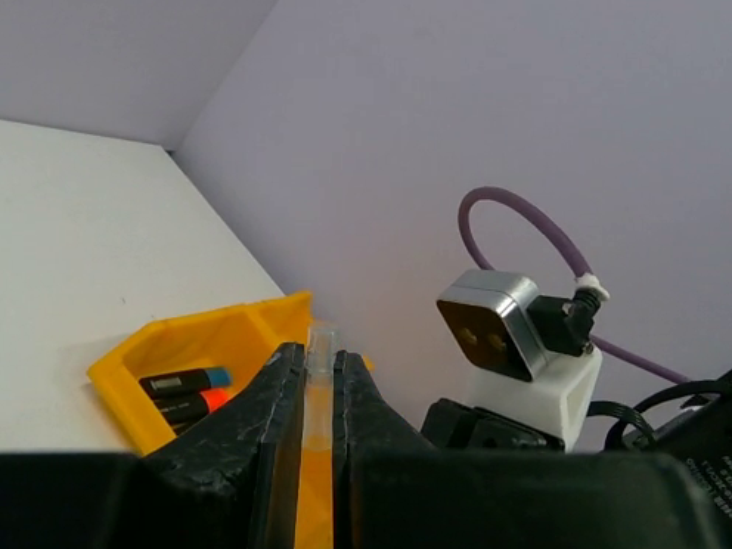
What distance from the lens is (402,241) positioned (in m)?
0.831

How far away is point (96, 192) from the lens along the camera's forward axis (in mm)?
719

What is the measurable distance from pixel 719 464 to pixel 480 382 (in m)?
0.095

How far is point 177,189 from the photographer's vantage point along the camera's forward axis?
2.868 ft

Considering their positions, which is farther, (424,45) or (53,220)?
(424,45)

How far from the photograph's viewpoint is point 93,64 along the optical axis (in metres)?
0.727

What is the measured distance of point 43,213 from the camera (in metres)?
0.621

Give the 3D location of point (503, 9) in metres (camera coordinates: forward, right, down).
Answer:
(0.749, 0.174, -0.334)

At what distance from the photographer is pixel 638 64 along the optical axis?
0.691 metres

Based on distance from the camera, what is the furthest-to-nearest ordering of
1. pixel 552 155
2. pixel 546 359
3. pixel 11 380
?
1. pixel 552 155
2. pixel 11 380
3. pixel 546 359

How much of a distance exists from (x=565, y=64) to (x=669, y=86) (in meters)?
0.119

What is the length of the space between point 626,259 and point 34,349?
65.0 cm

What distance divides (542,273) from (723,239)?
20.3 centimetres

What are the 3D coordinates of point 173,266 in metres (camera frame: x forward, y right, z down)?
(0.719, -0.242, -0.010)

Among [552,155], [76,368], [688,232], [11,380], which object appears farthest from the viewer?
[552,155]

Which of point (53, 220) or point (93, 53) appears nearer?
point (53, 220)

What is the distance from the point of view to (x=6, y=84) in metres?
0.661

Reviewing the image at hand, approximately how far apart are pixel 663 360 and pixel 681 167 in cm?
22.9

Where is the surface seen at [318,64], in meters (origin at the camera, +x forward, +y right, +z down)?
(0.858, -0.071, -0.307)

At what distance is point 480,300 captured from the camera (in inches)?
9.11

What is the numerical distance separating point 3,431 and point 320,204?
55.2 cm

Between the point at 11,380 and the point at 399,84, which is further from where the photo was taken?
the point at 399,84

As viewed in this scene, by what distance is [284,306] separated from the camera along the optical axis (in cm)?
69.5
